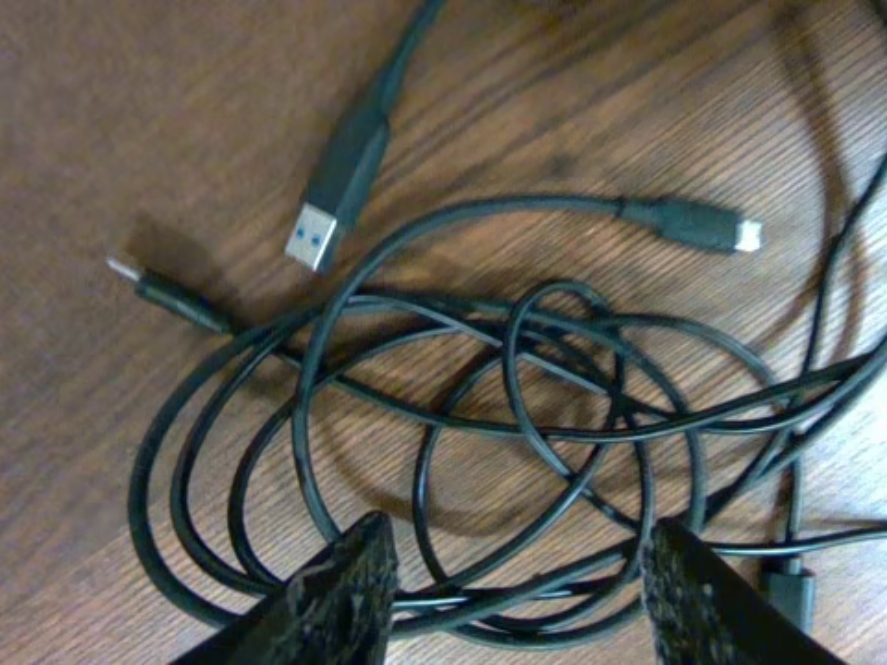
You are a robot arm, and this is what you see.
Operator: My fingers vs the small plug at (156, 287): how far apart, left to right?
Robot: Should be 89 mm to the left.
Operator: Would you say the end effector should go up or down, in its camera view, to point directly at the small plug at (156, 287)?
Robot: Should be up.
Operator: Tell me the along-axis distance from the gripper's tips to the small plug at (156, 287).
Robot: Close to 61 mm.
